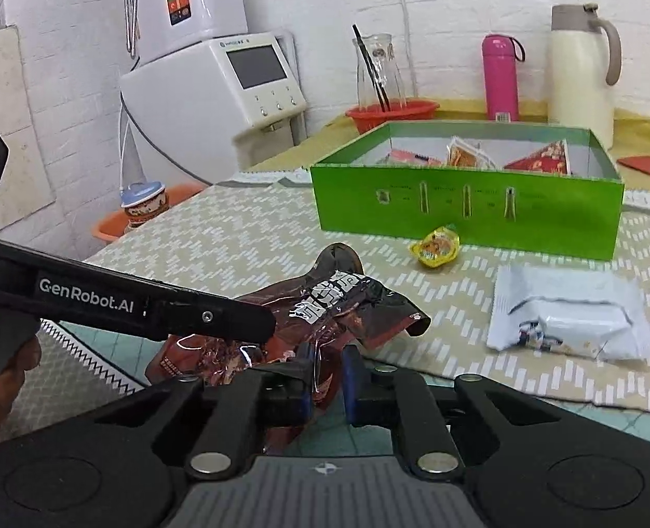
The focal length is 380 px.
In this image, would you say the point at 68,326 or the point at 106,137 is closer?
the point at 68,326

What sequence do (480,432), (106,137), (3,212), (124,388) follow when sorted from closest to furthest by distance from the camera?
(480,432), (124,388), (3,212), (106,137)

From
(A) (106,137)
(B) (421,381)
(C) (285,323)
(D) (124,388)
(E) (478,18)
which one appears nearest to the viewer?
(B) (421,381)

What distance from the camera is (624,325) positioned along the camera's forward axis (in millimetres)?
168

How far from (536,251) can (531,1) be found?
1.976 ft

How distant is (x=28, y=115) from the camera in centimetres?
74.1

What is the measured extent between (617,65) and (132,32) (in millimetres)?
958

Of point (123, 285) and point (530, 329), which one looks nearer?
point (123, 285)

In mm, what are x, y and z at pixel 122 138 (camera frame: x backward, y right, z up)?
(-1007, -607, 373)

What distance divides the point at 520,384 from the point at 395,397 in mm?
137

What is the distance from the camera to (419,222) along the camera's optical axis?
330 millimetres

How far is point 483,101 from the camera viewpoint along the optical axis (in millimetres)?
701

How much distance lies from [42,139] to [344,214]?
0.933 meters

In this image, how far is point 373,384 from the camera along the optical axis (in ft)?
0.310

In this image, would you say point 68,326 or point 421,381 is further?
point 68,326

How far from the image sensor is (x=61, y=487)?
0.041 metres

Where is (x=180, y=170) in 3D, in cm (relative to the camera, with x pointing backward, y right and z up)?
(-92.4, -36.8, 23.7)

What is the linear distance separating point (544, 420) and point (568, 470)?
20mm

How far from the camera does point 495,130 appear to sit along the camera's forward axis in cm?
43.7

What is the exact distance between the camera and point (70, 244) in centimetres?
92.3

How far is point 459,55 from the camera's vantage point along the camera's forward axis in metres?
0.681

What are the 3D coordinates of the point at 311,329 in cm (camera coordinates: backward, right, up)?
(-16.2, -0.6, -2.8)

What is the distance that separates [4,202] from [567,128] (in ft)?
3.815
